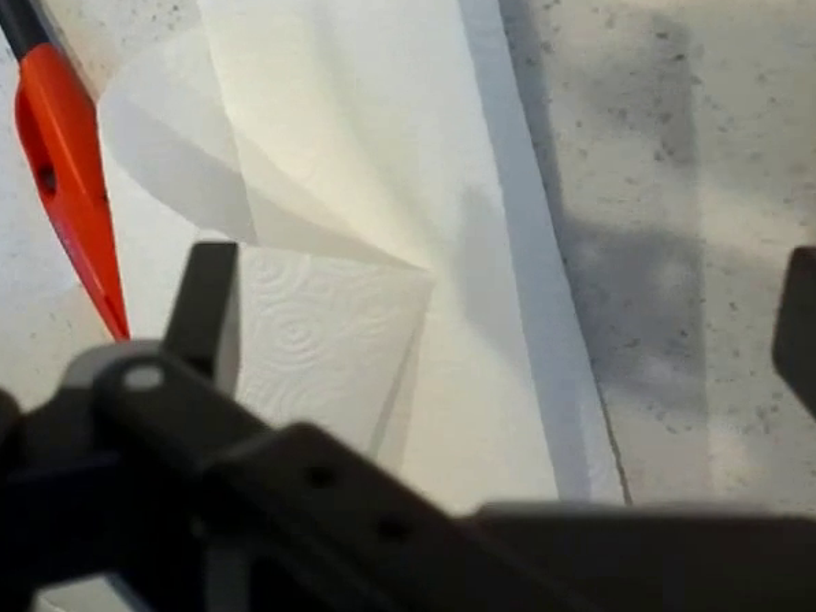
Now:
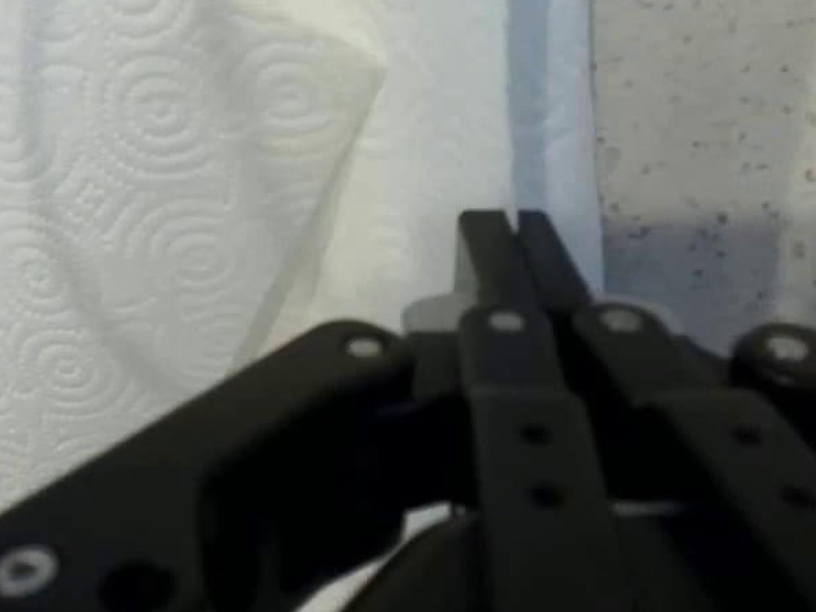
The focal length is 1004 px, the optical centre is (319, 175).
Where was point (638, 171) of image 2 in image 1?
[622, 304]
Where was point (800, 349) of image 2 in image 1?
on the gripper
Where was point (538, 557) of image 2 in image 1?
on the gripper
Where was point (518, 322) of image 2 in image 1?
on the gripper
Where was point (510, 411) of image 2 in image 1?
on the gripper
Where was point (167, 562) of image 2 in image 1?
on the gripper
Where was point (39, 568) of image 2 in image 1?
on the gripper
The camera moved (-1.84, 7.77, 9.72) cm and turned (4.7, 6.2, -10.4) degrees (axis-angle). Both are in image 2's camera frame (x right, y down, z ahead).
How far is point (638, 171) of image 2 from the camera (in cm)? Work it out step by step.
In image 1: (622, 304)
Lens distortion: small
Corrected for the turn = (622, 304) rotated by (-4.7, -6.2, 10.4) degrees = (476, 427)
Shift in y = 427 - 171 = 256 px
Pixels from centre = 427 - 175 = 252 px
Depth = (focal length × move down - pixels from centre × move ahead) / shift = (1004 × 7.77 - 252 × 9.72) / 256 = (7801.08 - 2449.44) / 256 = 5351.64 / 256 = 20.9 cm
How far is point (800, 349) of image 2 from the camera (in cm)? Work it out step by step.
In image 1: it moves with the camera, so can't triangulate
Estimated depth ≈ 11.9 cm
